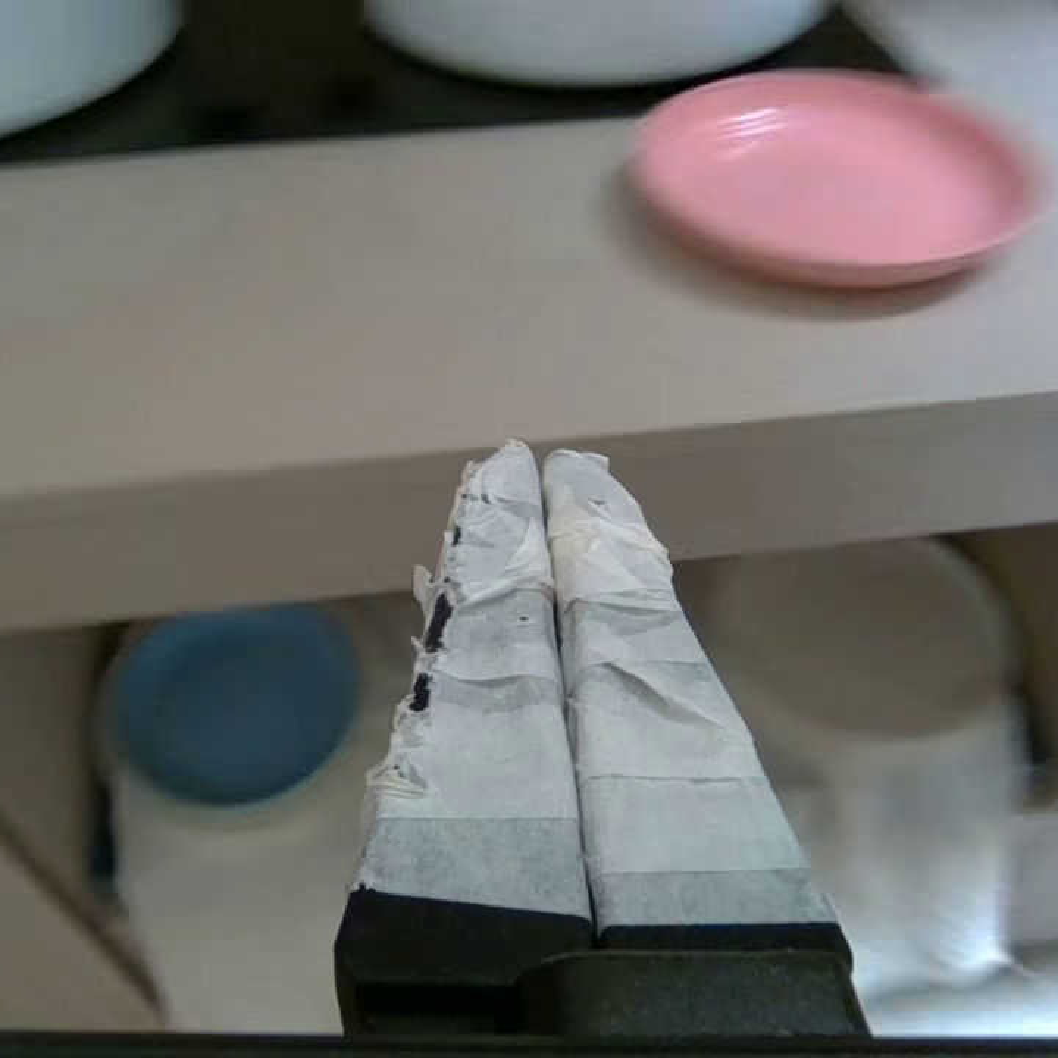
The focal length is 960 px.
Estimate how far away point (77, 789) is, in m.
0.691
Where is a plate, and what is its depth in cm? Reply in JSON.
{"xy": [829, 175], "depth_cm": 51.2}
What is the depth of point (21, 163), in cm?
54.6
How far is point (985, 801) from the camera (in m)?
0.758
